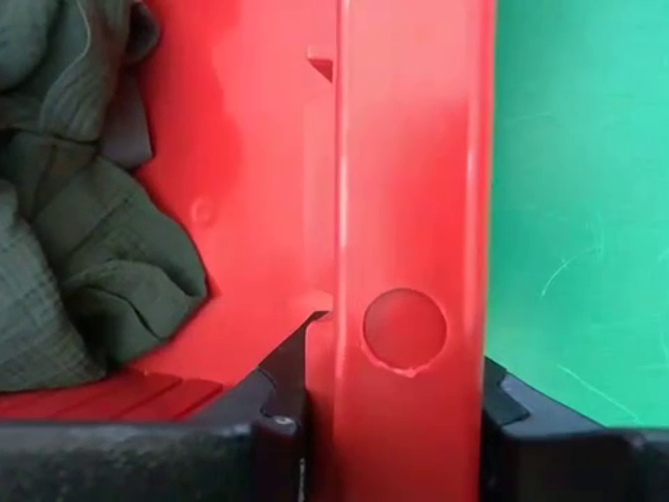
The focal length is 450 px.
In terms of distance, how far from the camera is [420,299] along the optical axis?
0.226 feet

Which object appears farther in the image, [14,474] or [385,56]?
[385,56]

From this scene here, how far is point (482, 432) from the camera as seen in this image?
0.065m

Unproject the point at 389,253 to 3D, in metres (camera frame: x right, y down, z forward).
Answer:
(0.008, 0.000, 0.070)

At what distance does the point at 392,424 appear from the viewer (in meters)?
0.067

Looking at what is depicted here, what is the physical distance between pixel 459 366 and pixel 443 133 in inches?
1.38

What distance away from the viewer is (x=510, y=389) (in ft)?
0.220

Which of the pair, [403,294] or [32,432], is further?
[403,294]

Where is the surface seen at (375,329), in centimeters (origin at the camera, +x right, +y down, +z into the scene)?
(0.6, 1.2, 6.9)

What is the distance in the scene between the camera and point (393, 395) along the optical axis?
67mm

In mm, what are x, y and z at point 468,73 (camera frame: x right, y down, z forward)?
(21, -28, 71)

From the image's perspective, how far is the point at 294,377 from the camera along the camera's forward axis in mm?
70

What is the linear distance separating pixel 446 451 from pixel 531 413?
13 mm

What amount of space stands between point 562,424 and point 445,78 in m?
0.052

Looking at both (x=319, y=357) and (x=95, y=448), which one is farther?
(x=319, y=357)

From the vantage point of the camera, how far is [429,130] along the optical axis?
7.1 cm

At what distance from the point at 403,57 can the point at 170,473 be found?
0.213 feet

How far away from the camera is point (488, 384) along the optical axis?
0.069 meters

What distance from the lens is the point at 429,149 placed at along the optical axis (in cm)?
7.1
